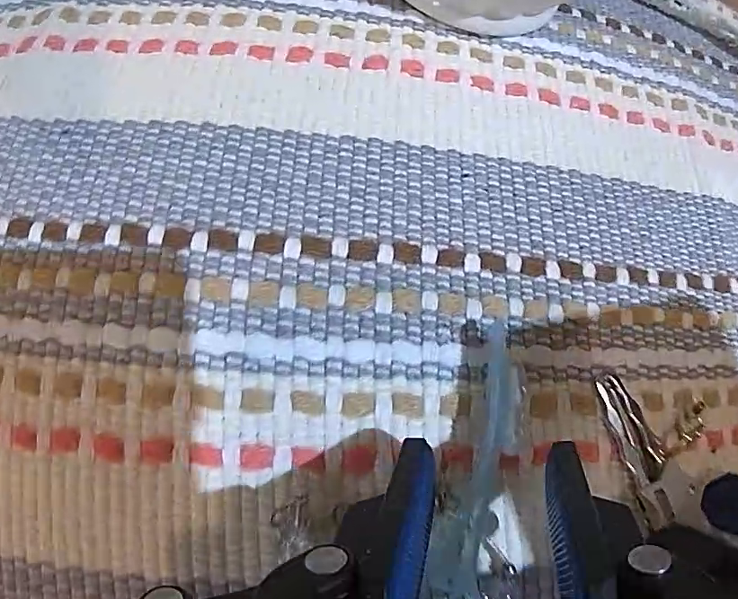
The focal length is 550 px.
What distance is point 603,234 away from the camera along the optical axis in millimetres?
167

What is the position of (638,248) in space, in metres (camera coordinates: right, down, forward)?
(0.089, -0.018, 0.168)

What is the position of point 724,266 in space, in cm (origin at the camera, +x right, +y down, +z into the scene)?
(12.8, -1.3, 17.1)

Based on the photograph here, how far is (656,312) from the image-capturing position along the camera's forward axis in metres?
0.160

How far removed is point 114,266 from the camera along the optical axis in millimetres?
137

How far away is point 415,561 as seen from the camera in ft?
0.302

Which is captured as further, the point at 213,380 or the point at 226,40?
the point at 226,40

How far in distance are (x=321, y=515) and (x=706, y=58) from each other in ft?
0.847

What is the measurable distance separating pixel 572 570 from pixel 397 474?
0.042m

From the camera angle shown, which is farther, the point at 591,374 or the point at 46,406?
the point at 591,374

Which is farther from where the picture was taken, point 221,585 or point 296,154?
point 296,154

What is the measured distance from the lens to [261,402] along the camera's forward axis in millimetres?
133

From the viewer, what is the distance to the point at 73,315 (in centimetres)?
13.2

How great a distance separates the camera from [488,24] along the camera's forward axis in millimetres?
180

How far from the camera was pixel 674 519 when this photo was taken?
138mm

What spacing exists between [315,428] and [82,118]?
0.118 m

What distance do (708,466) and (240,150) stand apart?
0.572ft

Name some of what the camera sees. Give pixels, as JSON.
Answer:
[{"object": "clear chain", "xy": [478, 489]}]
